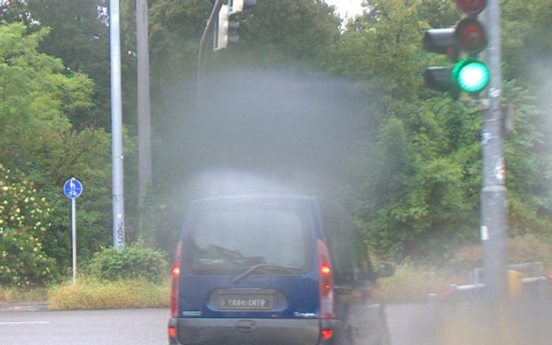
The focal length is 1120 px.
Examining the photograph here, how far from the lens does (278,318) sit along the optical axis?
970 cm

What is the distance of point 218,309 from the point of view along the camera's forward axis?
32.1ft

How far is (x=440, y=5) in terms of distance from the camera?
5573 cm

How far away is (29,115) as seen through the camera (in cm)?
3049

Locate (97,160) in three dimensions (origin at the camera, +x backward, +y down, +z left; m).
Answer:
(-34.02, -0.35, 5.46)

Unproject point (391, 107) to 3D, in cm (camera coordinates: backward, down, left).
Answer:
(-3532, -189, -350)

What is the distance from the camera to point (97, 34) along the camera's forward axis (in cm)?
6098

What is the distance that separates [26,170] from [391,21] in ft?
42.5

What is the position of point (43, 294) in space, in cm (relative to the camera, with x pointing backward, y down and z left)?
(-2877, 304, 610)

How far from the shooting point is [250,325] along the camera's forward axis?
32.0ft

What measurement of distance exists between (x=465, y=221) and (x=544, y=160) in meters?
2.89

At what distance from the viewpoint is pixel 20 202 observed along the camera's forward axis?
30207 millimetres

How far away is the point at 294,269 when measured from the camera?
9739 mm

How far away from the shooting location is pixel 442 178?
31080 mm

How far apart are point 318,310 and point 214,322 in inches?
36.1
